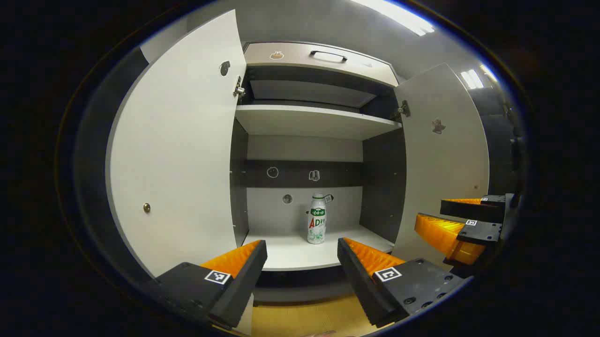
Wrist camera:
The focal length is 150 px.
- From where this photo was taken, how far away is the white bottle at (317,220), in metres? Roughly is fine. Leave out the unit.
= 0.45
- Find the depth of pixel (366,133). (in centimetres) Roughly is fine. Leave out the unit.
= 50
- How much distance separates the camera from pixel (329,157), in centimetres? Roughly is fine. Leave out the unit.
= 60
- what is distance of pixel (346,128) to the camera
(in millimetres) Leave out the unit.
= 472
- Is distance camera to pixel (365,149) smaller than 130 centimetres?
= yes
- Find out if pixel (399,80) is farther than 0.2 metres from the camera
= yes
